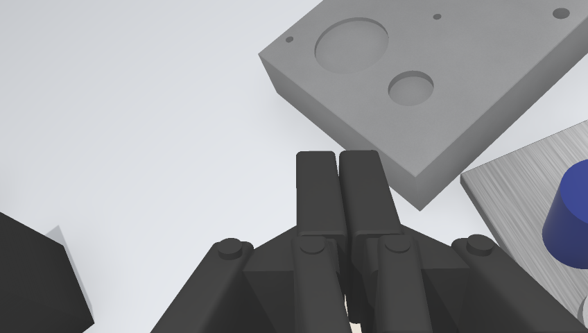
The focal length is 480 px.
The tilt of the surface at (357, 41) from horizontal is 0 degrees.
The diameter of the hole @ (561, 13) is 1 centimeter.
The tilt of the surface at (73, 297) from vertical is 0 degrees.
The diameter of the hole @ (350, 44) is 5 centimeters.
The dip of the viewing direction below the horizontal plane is 56 degrees.
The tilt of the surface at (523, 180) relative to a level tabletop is 0 degrees.
